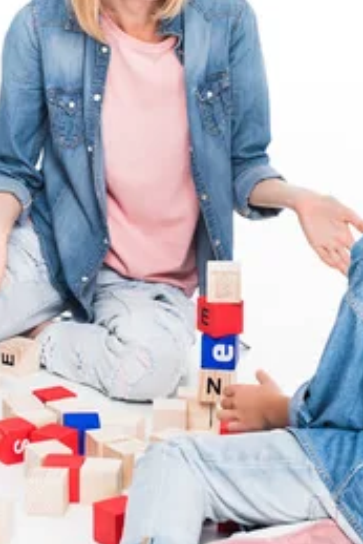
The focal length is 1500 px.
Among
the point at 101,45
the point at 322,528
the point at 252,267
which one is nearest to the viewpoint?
the point at 322,528

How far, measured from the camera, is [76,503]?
2.50 meters

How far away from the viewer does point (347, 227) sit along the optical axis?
2699mm

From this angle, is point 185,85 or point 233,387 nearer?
point 233,387

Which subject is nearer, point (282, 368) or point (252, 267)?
point (282, 368)

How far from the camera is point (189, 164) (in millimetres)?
3100

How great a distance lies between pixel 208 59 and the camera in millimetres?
3061

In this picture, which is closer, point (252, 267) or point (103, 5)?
point (103, 5)

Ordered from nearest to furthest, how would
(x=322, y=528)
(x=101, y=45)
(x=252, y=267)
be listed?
(x=322, y=528) < (x=101, y=45) < (x=252, y=267)

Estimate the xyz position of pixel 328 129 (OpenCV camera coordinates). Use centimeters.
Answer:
(49, -48, 500)

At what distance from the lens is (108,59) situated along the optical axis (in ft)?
10.0

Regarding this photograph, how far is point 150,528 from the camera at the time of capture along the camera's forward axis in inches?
82.0

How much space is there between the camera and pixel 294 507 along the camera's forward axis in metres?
2.18

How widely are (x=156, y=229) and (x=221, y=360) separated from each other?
45cm

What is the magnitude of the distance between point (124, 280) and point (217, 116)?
40cm

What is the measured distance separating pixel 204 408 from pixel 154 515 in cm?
69

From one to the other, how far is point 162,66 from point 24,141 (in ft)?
1.12

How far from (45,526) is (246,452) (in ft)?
1.31

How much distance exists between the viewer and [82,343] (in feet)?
10.1

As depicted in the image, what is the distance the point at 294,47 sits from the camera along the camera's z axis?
5.53 metres

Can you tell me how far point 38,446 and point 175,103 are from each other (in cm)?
84

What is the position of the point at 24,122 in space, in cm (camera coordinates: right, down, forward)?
(-33, -31, 314)

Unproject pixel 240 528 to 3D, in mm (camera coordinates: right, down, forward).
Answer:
(91, 395, 2355)
